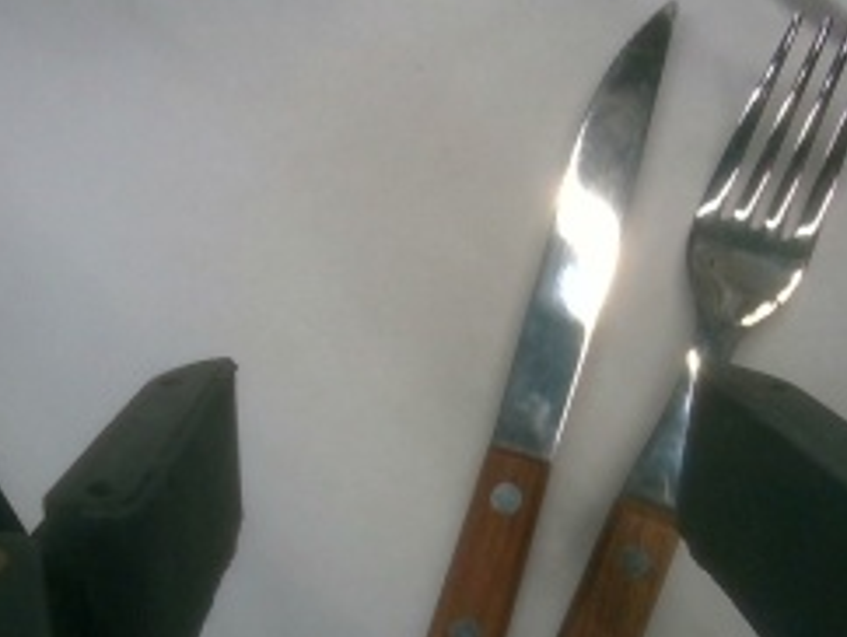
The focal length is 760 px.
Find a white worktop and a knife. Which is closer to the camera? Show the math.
White worktop: pixel (180, 166), depth ~ 19.3 cm
Knife: pixel (533, 411), depth ~ 15.9 cm
Depths: 15.9 < 19.3
Closer to the camera: knife
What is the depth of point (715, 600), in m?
0.148
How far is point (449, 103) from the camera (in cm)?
18.3
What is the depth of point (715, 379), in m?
0.095
